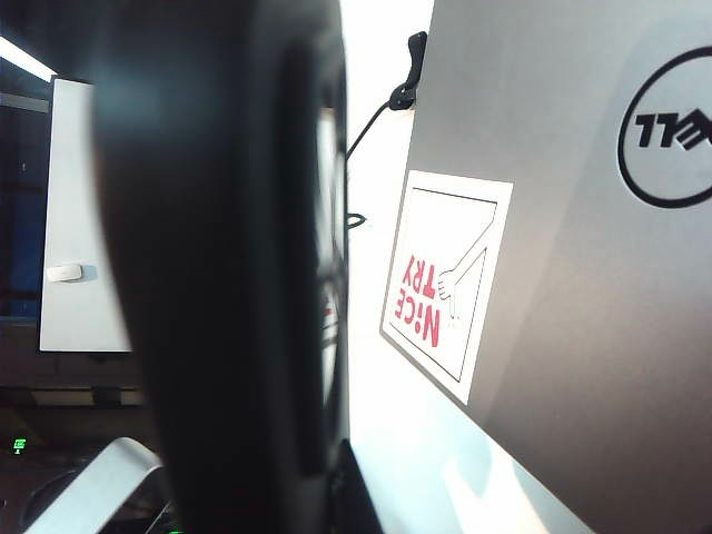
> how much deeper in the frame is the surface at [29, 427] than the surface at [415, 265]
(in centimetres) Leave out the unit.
369.1
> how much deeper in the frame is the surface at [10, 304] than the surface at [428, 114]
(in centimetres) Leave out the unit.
345.7
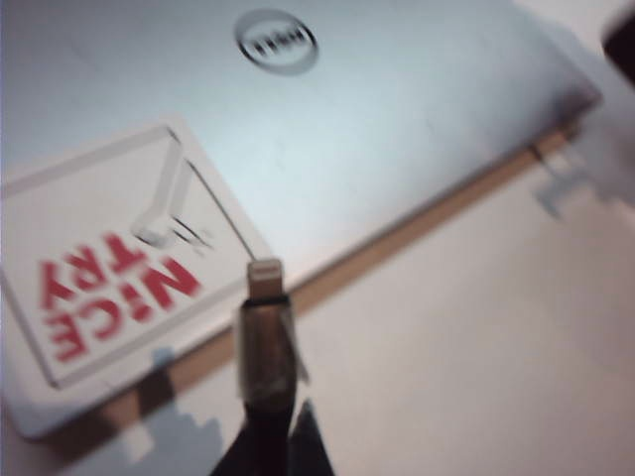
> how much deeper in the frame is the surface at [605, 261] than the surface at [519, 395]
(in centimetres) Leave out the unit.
4.2
